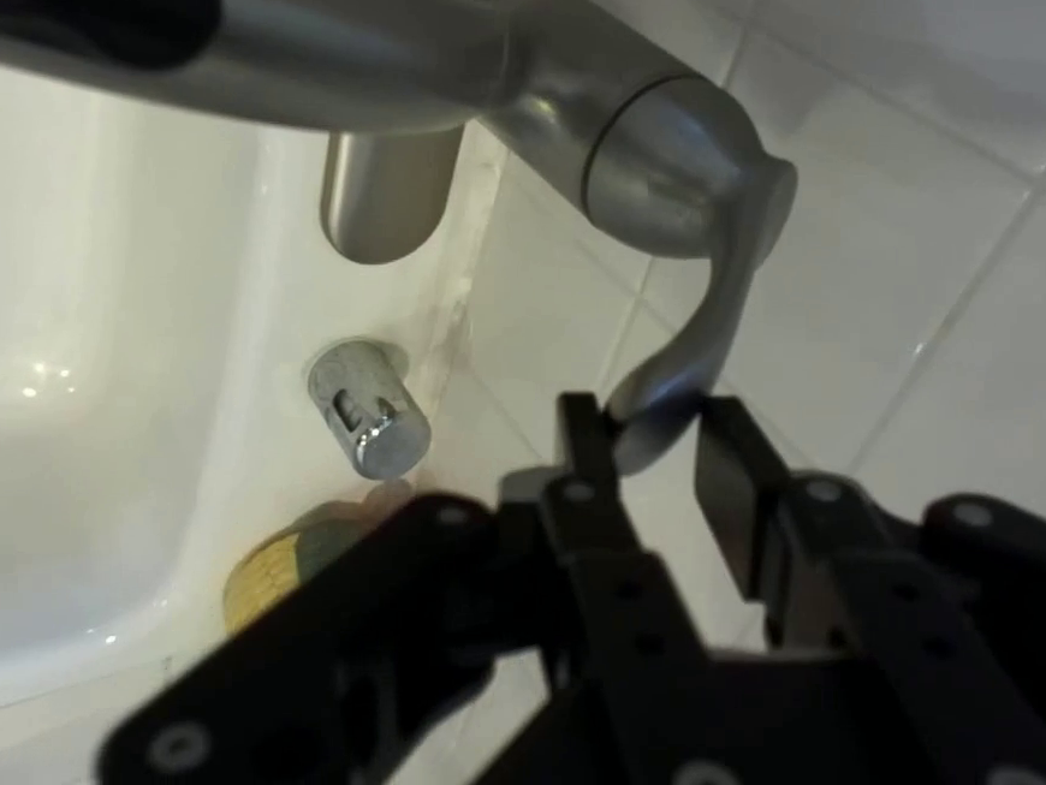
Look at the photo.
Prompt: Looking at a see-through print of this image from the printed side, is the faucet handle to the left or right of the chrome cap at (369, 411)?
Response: Right

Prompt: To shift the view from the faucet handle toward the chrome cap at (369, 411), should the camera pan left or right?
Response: Left

